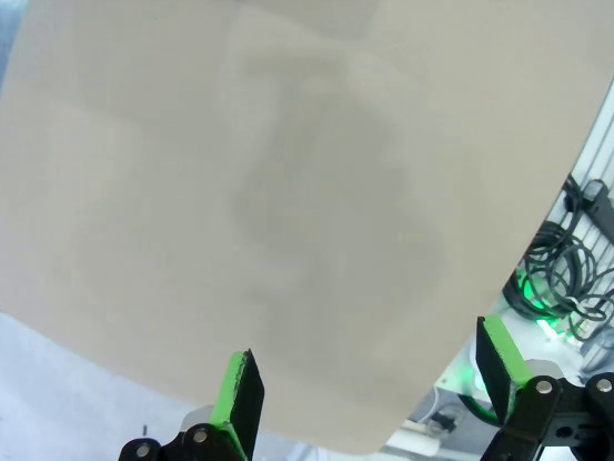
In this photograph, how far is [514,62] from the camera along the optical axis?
333 millimetres

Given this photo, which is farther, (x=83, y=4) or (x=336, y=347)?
(x=336, y=347)

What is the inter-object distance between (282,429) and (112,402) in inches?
61.56

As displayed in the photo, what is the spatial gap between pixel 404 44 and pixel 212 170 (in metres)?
0.212

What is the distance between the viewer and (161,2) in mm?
314

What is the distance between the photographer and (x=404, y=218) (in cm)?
38.8

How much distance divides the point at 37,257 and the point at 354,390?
415 millimetres

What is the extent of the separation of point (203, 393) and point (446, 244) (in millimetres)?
340

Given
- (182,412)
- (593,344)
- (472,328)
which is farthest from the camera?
(182,412)

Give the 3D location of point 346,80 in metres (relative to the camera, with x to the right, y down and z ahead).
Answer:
(0.036, -0.134, 0.343)

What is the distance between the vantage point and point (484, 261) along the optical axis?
0.405 meters

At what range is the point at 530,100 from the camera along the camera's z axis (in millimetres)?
345

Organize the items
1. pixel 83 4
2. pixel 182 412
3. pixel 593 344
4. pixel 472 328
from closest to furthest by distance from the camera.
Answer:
pixel 83 4, pixel 472 328, pixel 593 344, pixel 182 412

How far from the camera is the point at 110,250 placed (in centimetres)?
39.8

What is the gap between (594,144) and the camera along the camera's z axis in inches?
19.21

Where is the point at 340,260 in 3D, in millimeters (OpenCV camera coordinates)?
(33, 30, 403)

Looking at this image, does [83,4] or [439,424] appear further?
[439,424]

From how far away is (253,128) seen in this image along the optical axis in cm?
35.7

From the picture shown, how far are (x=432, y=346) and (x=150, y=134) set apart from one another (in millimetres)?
381

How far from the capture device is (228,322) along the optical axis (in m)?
0.428

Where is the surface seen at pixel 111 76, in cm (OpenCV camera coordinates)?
(-18.7, -14.9, 33.7)

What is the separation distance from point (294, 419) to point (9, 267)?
414 mm

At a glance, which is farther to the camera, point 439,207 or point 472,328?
point 472,328
